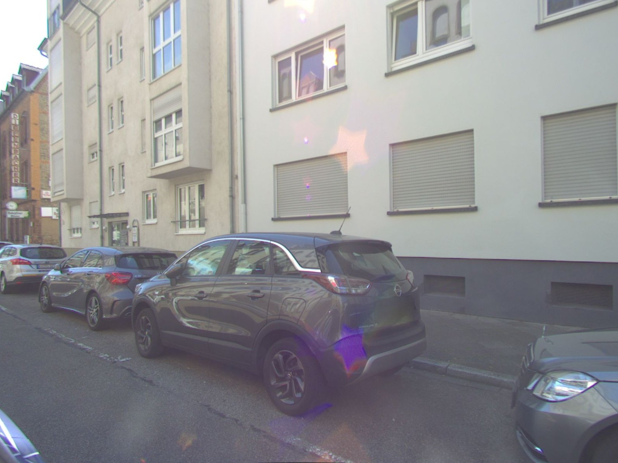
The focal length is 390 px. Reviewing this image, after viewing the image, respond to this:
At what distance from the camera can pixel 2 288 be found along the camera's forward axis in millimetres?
11402

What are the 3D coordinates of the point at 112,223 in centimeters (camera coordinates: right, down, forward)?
(-877, -36, 1712)

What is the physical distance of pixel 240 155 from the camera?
10.9 meters

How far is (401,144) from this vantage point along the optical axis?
785 centimetres

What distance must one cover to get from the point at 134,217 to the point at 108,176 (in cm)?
336

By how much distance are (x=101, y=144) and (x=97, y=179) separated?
1.67m

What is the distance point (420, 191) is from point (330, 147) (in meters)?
2.41

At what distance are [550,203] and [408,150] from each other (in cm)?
274

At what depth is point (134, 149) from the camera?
15.5 m

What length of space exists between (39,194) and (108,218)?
15665 mm

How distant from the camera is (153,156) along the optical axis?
1286 centimetres

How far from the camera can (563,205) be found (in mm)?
6005

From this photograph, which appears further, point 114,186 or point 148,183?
point 114,186

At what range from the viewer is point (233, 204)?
11.0 metres

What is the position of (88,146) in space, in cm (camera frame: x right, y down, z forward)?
(-1105, -415, 1920)

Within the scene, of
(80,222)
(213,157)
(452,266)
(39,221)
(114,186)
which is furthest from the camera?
(39,221)

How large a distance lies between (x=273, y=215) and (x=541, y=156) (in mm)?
6057

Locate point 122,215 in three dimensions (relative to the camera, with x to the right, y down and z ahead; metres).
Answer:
(-7.72, -0.66, 15.87)

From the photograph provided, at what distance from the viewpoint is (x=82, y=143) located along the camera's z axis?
19767 millimetres

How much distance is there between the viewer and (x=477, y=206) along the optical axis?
6919 mm

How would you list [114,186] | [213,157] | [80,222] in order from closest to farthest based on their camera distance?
[213,157], [114,186], [80,222]

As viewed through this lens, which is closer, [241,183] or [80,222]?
[241,183]

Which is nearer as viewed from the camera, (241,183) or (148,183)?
(241,183)
